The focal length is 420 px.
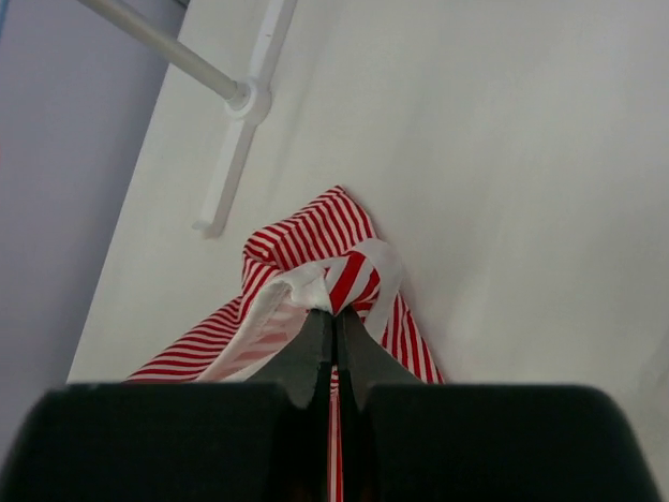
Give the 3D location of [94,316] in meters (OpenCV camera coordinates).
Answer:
(-0.388, 0.107, 0.679)

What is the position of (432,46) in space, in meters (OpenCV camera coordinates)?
(0.099, -0.205, 0.420)

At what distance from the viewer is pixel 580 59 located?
13.35 inches

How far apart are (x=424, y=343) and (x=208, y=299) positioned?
0.297m

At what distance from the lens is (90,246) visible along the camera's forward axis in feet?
2.345

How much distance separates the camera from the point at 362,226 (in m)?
0.408

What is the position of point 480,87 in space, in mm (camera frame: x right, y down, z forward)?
(134, -150, 383)

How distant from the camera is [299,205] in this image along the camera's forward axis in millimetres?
477

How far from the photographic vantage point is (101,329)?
66.0 centimetres

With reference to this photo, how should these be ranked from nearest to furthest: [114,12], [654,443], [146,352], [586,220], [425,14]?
[654,443] → [586,220] → [114,12] → [425,14] → [146,352]

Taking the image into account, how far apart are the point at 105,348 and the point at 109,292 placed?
87 mm

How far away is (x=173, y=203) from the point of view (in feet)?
2.019

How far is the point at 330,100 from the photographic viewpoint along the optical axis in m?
0.483

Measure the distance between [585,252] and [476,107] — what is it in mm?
161

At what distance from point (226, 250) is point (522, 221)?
1.143 ft

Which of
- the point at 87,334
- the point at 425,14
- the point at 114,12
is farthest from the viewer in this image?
the point at 87,334

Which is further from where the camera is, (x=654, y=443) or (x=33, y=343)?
(x=33, y=343)

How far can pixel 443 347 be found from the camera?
35.7 cm

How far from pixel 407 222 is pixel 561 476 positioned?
1.231ft

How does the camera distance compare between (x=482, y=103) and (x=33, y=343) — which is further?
(x=33, y=343)

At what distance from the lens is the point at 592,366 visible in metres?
0.294

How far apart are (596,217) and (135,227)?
0.617 m

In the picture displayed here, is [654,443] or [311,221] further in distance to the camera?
[311,221]
